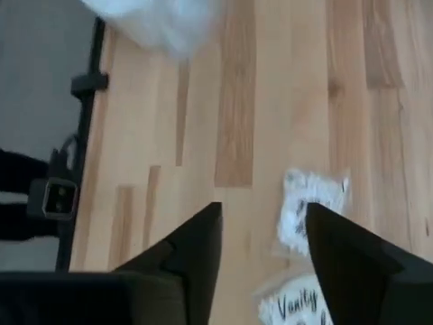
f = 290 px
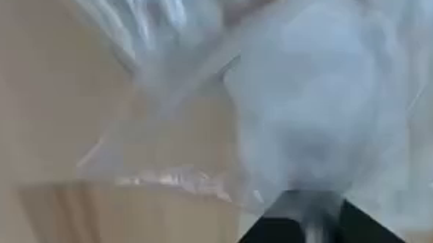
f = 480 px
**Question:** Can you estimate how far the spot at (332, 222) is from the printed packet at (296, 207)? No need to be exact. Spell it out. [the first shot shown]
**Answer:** twenty-two centimetres

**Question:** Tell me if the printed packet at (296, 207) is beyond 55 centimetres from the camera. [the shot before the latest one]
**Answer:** no

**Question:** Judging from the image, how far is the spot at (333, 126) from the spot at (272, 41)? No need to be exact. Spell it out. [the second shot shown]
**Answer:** three centimetres

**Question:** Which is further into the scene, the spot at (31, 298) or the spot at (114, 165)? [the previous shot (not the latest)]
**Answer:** the spot at (114, 165)

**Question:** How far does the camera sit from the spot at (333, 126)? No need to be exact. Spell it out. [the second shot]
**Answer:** thirteen centimetres

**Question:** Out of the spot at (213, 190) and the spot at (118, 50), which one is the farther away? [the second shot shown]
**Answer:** the spot at (213, 190)

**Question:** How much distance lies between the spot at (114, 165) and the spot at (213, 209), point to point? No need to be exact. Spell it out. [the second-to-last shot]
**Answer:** thirty-three centimetres

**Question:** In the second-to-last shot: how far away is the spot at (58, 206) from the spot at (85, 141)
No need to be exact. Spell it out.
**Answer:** ten centimetres

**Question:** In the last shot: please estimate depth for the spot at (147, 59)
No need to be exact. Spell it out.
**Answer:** twelve centimetres

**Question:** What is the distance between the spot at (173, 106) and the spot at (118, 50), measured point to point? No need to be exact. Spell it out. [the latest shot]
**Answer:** two centimetres

